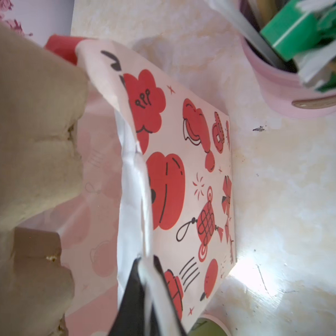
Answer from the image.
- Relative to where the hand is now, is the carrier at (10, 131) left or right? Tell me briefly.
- That's left.
